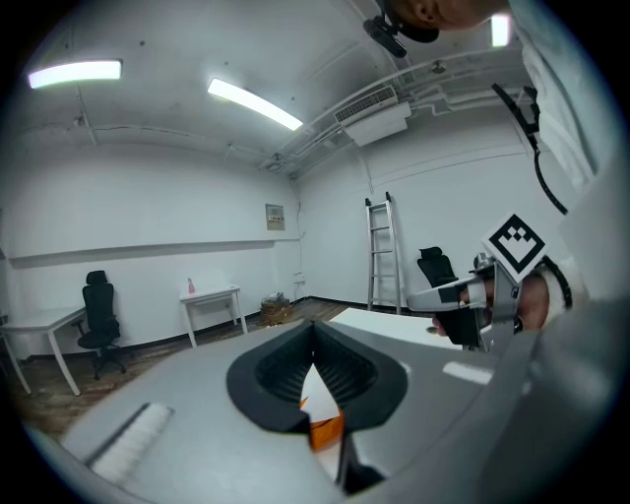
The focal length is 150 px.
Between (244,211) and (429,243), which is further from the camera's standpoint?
(244,211)

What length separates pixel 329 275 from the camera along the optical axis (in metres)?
2.77

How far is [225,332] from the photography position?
184.7 centimetres

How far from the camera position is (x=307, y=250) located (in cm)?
309.6

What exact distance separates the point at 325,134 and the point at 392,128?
3.371 ft

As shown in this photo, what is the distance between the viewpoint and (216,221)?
2.00 meters

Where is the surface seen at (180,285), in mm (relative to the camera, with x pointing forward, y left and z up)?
(1622, 1827, -482)

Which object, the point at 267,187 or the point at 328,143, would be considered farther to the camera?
the point at 267,187

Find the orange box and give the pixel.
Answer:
(327, 428)

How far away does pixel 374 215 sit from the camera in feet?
7.03

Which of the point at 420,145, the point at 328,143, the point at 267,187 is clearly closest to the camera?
the point at 420,145

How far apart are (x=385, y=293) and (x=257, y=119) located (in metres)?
3.24

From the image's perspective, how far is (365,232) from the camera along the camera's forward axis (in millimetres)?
2253

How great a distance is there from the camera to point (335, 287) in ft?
8.85

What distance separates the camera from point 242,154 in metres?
2.16

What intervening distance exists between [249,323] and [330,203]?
2.51m

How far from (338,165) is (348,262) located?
176.8 cm

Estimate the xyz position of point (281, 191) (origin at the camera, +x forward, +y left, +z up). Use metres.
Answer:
(2.931, 0.661, 1.251)
